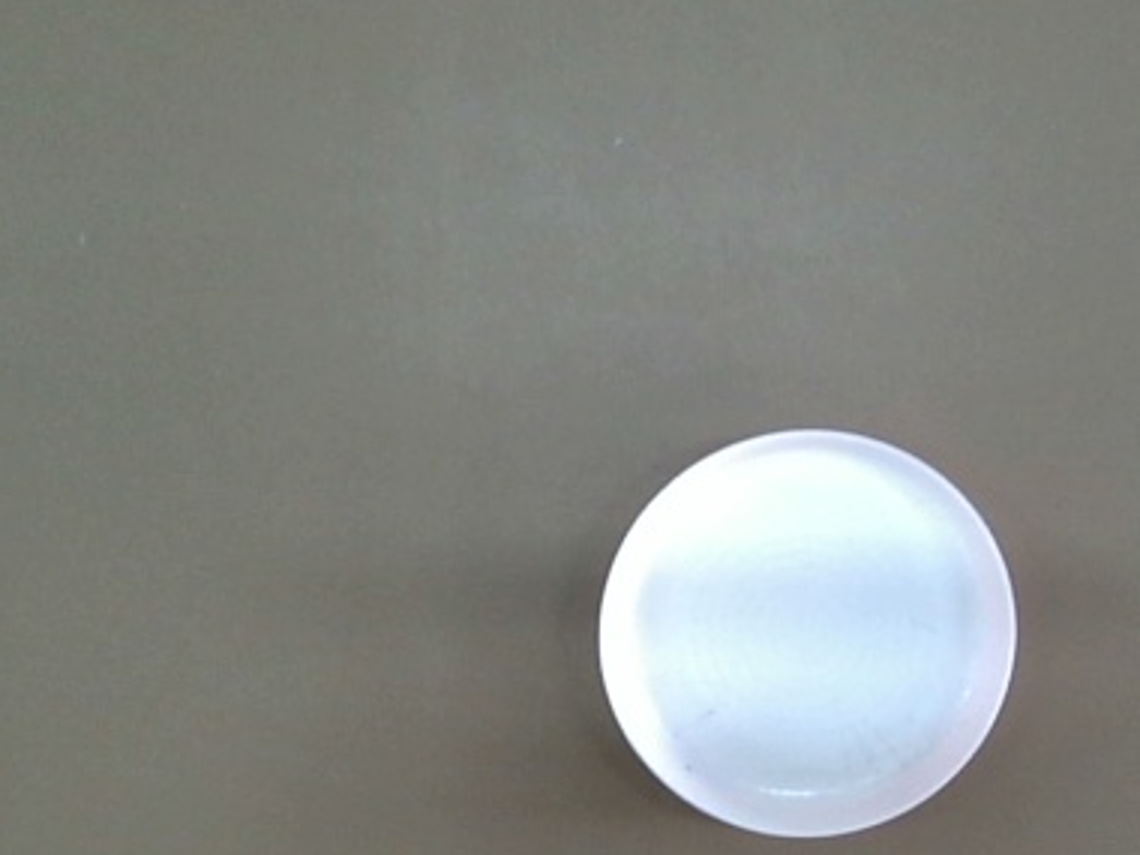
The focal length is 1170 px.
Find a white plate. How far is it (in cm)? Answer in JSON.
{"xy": [808, 628], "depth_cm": 53.3}
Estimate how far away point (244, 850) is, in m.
0.558
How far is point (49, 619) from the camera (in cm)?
54.1
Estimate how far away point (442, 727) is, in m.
0.547
